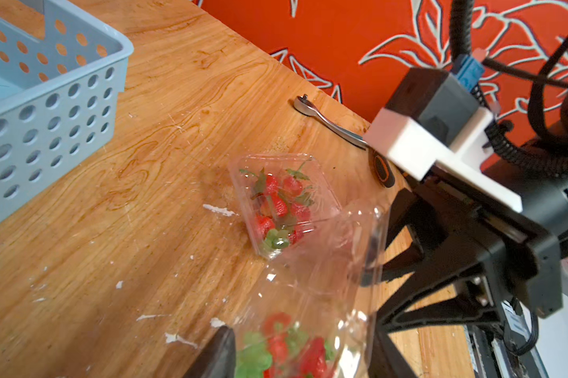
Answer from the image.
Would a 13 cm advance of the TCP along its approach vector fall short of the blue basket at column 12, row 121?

no

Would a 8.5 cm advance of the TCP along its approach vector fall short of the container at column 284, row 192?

yes

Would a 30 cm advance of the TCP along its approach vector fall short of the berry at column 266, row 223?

no

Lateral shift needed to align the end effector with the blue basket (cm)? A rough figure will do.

left: 14 cm

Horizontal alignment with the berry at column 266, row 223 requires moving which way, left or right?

left

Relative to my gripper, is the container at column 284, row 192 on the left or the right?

left

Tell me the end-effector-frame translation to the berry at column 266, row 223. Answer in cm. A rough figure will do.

left: 3 cm / down: 4 cm / forward: 13 cm

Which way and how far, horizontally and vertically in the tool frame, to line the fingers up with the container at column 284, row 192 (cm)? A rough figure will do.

left: 2 cm / down: 3 cm

